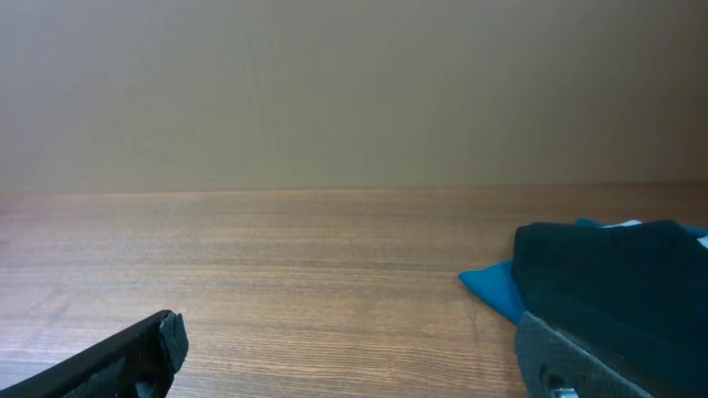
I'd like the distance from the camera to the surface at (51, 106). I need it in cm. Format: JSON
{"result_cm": 63}
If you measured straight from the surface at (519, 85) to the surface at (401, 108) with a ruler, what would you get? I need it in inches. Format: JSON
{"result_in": 7}
